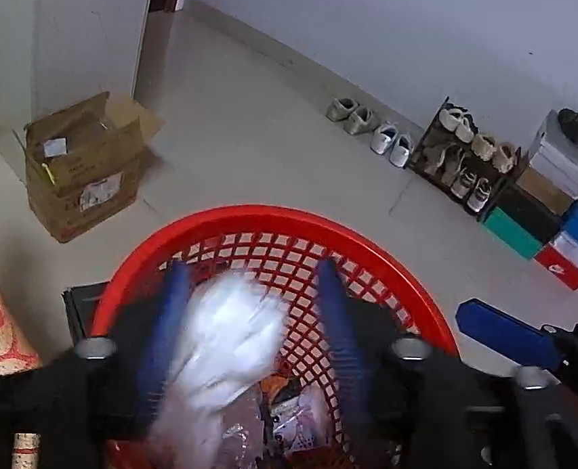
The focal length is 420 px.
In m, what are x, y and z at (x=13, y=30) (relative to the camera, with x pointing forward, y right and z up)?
(0.663, -0.582, 0.415)

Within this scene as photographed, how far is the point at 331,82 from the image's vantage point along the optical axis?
6.199 feet

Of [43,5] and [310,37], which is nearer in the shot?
[43,5]

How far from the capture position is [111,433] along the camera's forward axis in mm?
69

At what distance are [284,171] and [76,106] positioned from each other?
723mm

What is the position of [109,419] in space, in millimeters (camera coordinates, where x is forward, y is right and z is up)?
(67, -32, -36)

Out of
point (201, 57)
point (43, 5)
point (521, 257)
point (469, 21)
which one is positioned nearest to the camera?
point (43, 5)

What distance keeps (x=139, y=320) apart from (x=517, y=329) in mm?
170

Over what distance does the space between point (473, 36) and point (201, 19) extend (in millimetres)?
1430

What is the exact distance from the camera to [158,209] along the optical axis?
43.30 inches

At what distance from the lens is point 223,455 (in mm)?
196

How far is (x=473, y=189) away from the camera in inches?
61.31

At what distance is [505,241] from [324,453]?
5.122 ft

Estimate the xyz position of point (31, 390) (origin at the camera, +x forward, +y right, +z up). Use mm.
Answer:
(69, -51, -34)

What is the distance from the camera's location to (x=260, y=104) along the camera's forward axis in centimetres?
162.5

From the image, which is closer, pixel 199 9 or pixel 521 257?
pixel 521 257

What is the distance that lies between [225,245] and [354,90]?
1.765 m

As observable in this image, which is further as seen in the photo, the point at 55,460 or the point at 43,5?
the point at 43,5

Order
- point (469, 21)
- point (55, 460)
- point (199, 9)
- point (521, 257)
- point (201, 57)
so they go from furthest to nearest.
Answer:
point (199, 9) > point (201, 57) > point (521, 257) > point (469, 21) > point (55, 460)

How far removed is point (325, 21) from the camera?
68.87 inches

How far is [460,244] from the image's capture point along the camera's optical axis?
4.807 feet

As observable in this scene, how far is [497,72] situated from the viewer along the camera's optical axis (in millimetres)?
1481

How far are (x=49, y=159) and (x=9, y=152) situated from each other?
0.280 metres
